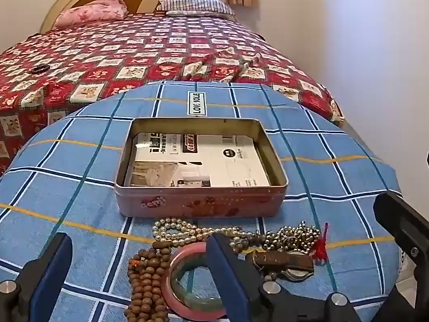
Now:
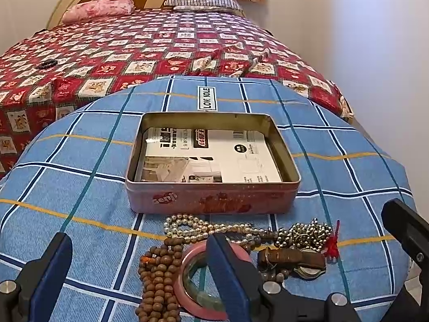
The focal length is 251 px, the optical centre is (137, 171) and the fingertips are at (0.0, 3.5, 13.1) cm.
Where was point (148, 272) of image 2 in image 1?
[136, 275]
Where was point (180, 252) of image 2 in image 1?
[168, 255]
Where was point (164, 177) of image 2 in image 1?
[153, 181]
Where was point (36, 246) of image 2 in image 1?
[28, 249]
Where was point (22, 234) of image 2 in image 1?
[14, 237]
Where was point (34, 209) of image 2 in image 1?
[26, 213]
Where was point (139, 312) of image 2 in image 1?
[128, 313]
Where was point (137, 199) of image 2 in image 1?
[127, 203]
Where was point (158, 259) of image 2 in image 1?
[146, 262]
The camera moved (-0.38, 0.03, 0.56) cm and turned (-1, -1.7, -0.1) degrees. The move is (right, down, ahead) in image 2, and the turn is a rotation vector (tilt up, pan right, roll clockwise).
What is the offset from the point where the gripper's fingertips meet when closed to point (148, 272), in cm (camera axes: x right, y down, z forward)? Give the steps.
Match in image 1: (136, 275)
Lens distortion: small
With the camera's turn undone = (136, 275) rotated by (1, 1.7, 0.1) degrees = (143, 270)
Parallax in x = 143 − 148 = -5 px, too small to triangulate
Depth by eye ≈ 21.3 cm
Right of the camera ≈ 1.0 cm
Down from the camera ≈ 9.1 cm
From the fingertips = (right, down, depth) − fingertips = (1.0, 9.1, 21.3) − (0.0, 3.5, 13.1) = (1.0, 5.6, 8.2) cm
Would closing now pinch that exact spot? no
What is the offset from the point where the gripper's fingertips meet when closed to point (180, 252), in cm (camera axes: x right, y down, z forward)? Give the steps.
Match in image 1: (168, 255)
Lens distortion: small
With the camera's turn undone = (168, 255) rotated by (1, 1.7, 0.1) degrees = (175, 251)
Parallax in x = 175 − 180 = -5 px, too small to triangulate
Depth by eye ≈ 21.3 cm
Right of the camera ≈ 3.8 cm
Down from the camera ≈ 7.2 cm
From the fingertips = (right, down, depth) − fingertips = (3.8, 7.2, 21.3) − (0.0, 3.5, 13.1) = (3.8, 3.7, 8.2) cm
Would closing now pinch that exact spot? no
